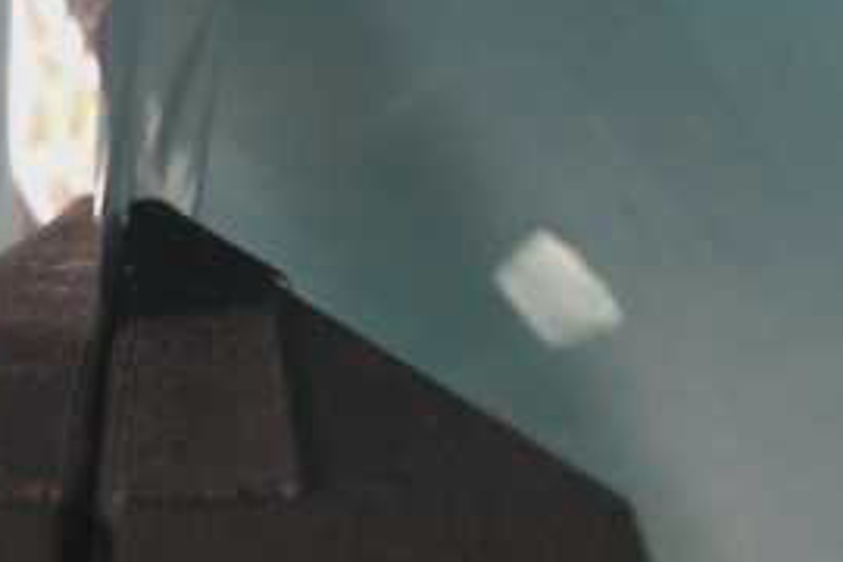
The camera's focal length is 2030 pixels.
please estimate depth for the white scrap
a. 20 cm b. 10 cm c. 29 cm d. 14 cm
c
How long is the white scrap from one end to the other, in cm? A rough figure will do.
2 cm
